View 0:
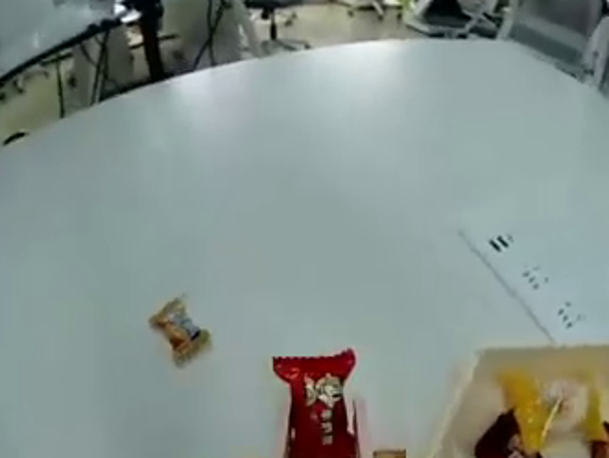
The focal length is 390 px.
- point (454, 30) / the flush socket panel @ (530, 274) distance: 216.4 cm
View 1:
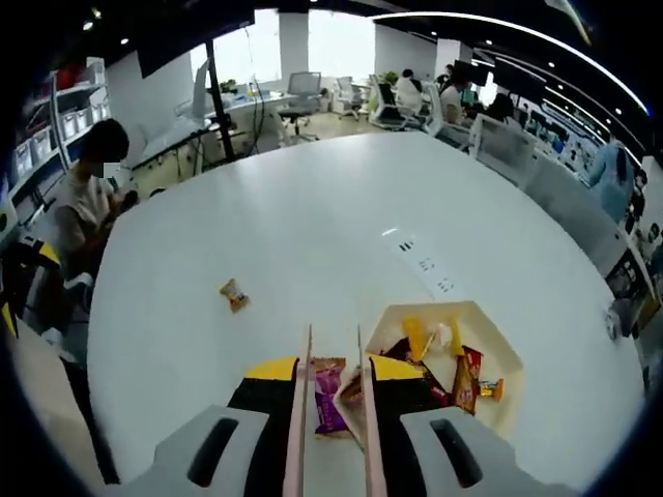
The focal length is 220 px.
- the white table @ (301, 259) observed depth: 30.5 cm
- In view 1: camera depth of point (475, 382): 16.8 cm
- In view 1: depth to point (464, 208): 40.7 cm
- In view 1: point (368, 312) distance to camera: 25.3 cm
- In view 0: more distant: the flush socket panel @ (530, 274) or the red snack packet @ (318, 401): the flush socket panel
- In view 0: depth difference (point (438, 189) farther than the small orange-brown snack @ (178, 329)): 11.0 cm
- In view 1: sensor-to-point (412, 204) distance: 40.3 cm
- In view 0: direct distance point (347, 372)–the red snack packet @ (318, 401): 1.6 cm
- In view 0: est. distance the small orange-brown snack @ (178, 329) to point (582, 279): 32.0 cm
